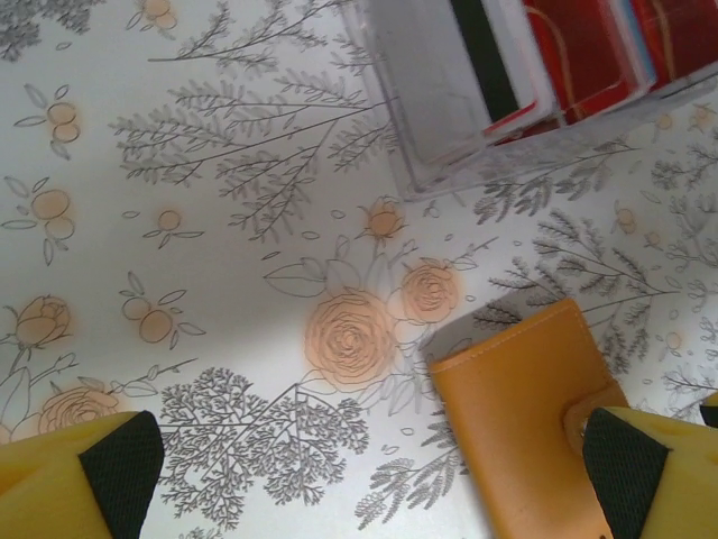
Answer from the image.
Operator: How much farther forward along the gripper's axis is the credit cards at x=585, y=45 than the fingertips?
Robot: Along the gripper's pointing direction, the credit cards at x=585, y=45 lies ahead of the fingertips by 114mm.
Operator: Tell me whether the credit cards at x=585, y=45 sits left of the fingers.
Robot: No
